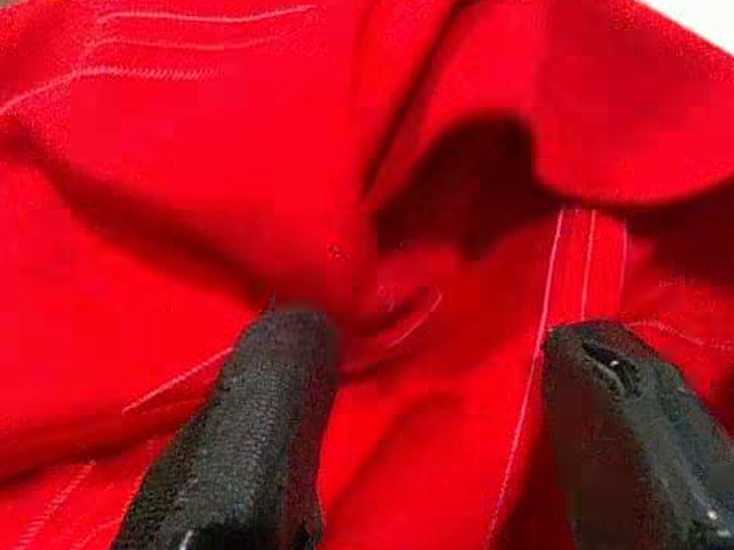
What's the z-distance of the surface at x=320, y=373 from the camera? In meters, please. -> Close to 0.084 meters.
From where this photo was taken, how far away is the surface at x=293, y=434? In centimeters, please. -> Its depth is about 7.0 centimeters.
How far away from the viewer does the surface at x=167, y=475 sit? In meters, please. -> Around 0.064 meters.
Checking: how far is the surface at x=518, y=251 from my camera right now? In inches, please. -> 5.0 inches, roughly.
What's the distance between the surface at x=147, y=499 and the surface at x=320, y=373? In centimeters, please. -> 2.8 centimeters or so.
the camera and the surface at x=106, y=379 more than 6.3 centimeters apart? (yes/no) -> yes
